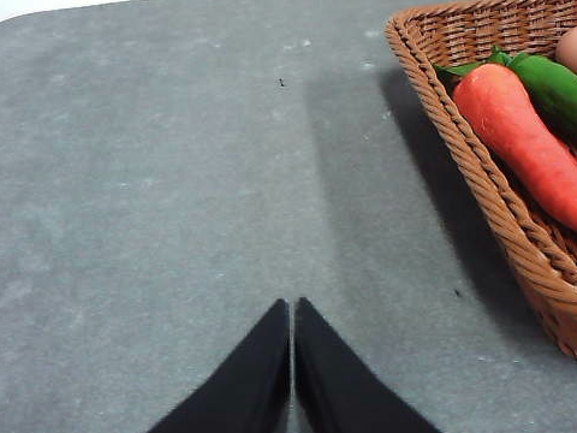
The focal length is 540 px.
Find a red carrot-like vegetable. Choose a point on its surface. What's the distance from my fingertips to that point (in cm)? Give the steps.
Where the fingertips would meet: pixel (297, 313), depth ≈ 12.3 cm
Red carrot-like vegetable: pixel (491, 96), depth ≈ 32.2 cm
Ahead = object depth - fingertip depth = 32.2 - 12.3 = 19.9 cm
Right of the fingertips ≈ 11.6 cm
Down from the fingertips ≈ -8.0 cm
Distance = √(ahead² + right² + down²) = √(19.9² + 11.6² + (-8.0)²) = 24.4 cm
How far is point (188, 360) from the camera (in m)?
0.25
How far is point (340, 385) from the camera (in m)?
0.08
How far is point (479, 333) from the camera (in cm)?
24.8
